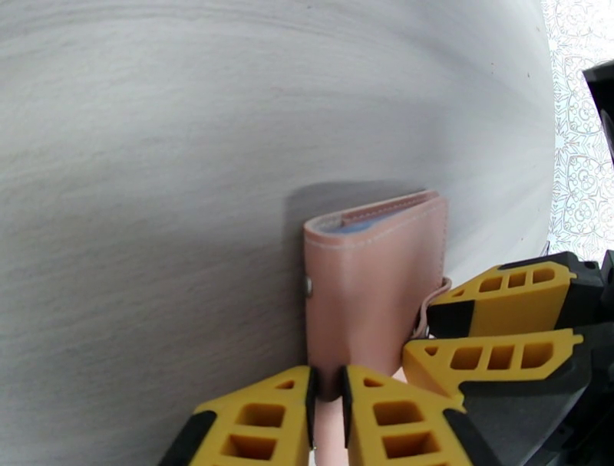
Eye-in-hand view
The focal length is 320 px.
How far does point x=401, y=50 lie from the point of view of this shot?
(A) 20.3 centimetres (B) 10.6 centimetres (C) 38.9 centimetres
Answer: (B)
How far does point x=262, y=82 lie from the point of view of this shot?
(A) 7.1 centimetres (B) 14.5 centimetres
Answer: (A)
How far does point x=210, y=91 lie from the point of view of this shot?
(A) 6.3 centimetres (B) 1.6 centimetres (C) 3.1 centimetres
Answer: (A)
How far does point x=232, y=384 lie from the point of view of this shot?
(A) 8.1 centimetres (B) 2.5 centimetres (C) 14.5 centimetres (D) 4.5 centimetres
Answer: (A)
